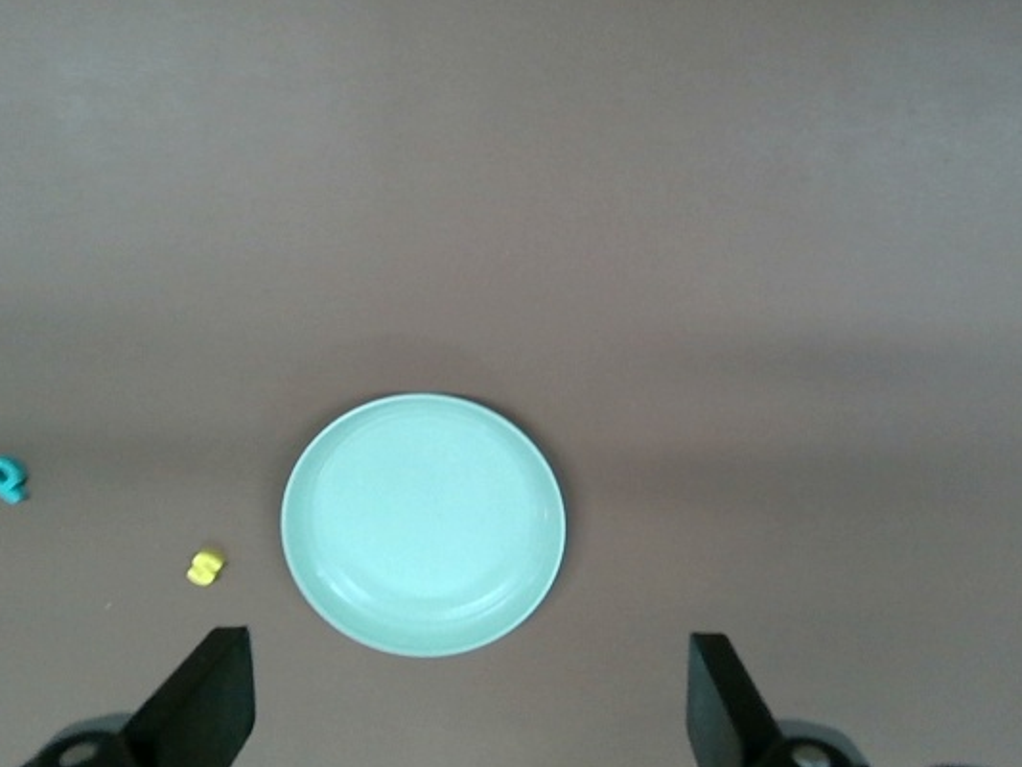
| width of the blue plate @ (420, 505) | 19.6 cm |
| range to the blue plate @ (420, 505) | 53.4 cm |
